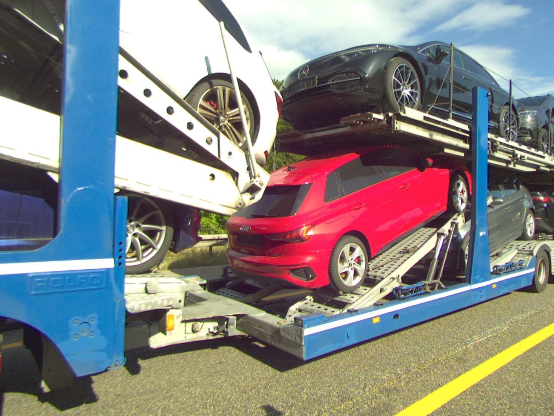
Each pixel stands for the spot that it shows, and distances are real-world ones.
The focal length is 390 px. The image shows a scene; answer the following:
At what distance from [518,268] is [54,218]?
6697mm

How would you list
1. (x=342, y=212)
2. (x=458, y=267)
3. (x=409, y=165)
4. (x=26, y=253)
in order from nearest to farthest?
(x=26, y=253) < (x=342, y=212) < (x=409, y=165) < (x=458, y=267)

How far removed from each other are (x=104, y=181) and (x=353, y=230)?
3.16m

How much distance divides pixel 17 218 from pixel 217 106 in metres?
1.58

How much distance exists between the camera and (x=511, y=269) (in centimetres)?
617

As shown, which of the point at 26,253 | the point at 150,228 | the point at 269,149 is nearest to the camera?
the point at 26,253

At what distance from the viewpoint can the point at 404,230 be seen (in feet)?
16.5

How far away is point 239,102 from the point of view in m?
3.26

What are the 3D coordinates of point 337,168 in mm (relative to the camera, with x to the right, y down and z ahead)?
(729, -458, 4658)

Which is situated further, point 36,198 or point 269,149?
point 269,149

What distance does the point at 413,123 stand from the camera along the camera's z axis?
471 cm

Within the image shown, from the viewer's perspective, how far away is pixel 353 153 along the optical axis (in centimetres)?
497

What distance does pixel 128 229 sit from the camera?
2.37 metres

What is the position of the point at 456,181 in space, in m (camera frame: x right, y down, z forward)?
(2.74, -0.38, 5.86)

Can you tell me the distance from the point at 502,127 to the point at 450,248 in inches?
106

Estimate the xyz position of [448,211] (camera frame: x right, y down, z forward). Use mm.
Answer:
(2669, 51, 6012)

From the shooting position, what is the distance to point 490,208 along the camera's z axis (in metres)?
6.59

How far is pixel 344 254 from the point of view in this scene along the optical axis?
14.5 ft

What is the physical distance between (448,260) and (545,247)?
120 inches

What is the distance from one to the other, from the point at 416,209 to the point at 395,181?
1.87ft

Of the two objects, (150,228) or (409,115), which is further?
(409,115)

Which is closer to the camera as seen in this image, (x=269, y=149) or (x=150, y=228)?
(x=150, y=228)

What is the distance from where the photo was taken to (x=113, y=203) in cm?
232
